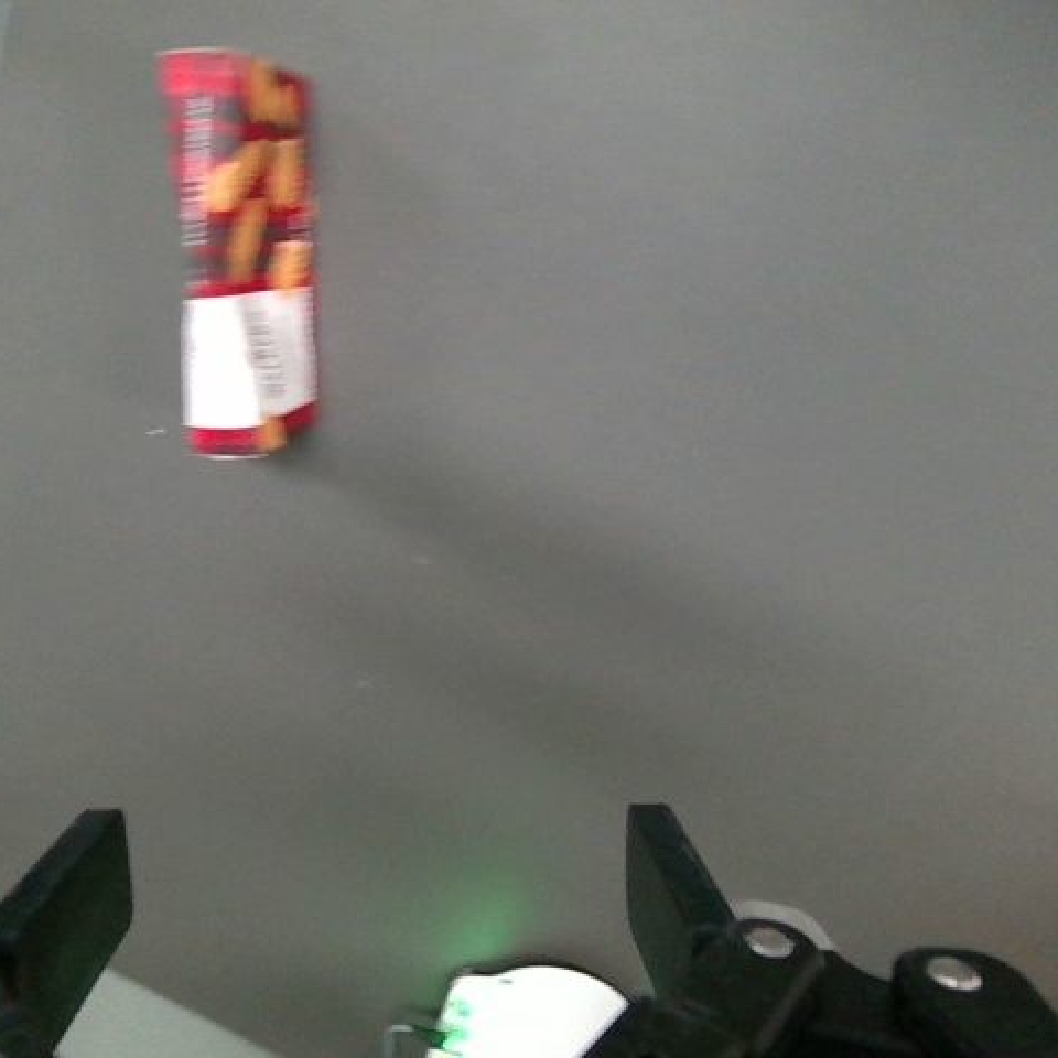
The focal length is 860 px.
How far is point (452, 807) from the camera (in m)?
0.674
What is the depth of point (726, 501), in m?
0.561
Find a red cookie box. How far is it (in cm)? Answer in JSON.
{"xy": [243, 252], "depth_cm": 48.6}
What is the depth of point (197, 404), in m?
0.489
